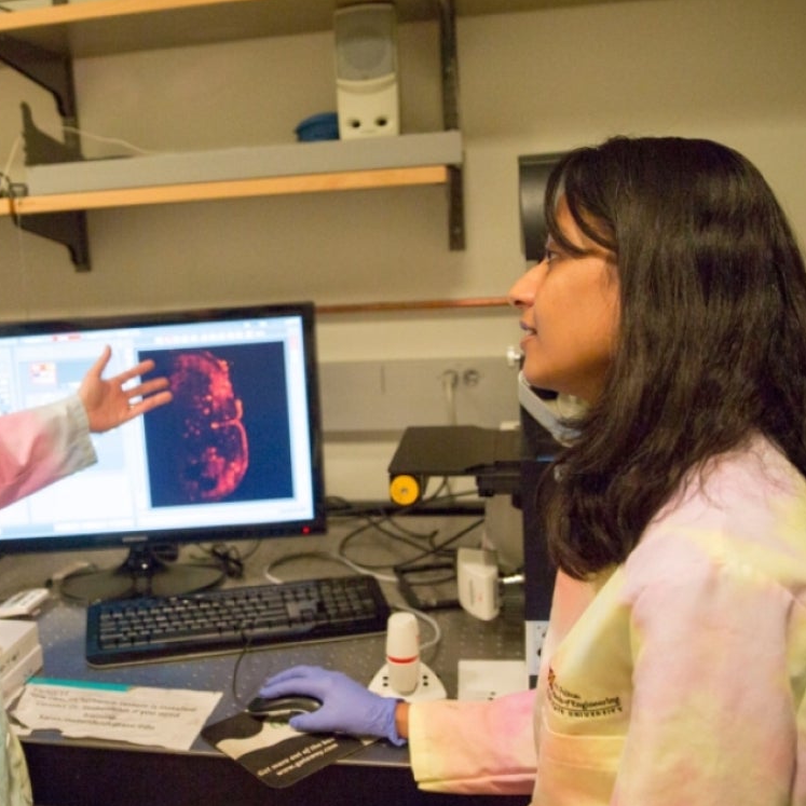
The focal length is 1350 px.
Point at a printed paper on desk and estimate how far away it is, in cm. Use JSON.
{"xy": [112, 711], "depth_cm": 156.6}
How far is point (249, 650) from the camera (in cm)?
169.4
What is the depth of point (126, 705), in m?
1.577
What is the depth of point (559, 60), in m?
1.977
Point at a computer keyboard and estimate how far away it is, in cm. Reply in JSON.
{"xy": [233, 618], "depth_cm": 173.4}
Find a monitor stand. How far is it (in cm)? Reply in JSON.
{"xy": [142, 576], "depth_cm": 194.0}
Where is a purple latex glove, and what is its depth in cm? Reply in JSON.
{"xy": [336, 702], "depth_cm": 150.1}
